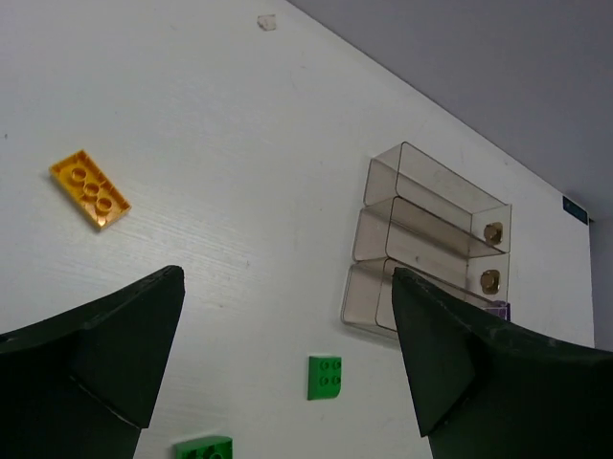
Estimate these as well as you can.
Centering the tool tip on the orange-yellow lego calls for a sideways translation of 19 centimeters left.
For the fingertips to be even with the small green studded plastic brick at column 324, row 368, the arm must advance 6 centimeters.
Laterally, the small green studded plastic brick at column 324, row 368 lies away from the gripper tips by 3 centimeters right.
